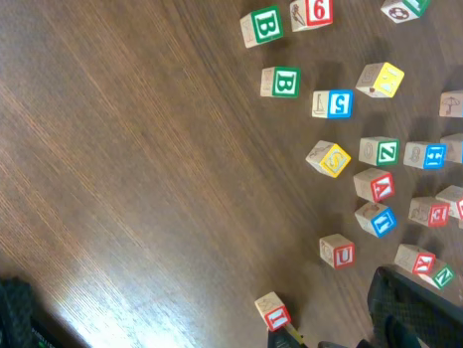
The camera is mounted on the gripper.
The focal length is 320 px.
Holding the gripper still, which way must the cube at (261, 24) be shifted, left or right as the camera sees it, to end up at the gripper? Left.
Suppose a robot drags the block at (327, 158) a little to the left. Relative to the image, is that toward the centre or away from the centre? Toward the centre.
